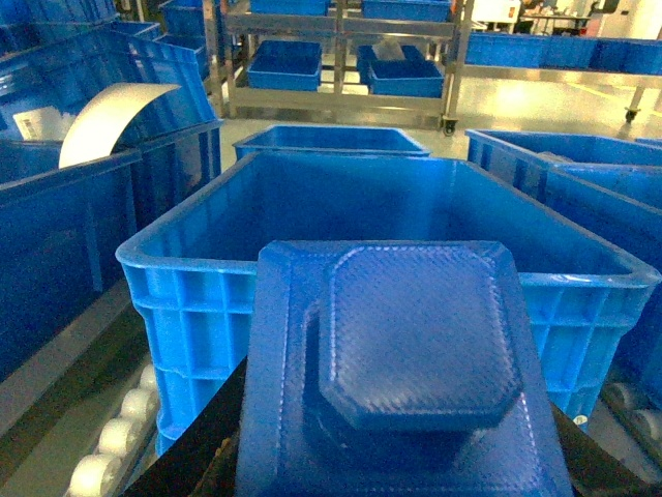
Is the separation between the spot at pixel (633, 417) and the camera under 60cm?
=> Yes
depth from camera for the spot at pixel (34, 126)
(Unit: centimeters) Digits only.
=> 65.4
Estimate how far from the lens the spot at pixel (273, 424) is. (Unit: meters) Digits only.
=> 0.059
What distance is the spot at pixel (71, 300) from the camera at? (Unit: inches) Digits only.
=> 18.6
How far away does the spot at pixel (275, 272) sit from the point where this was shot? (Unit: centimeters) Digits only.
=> 6.7
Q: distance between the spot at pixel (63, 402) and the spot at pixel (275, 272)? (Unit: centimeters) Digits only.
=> 40.6
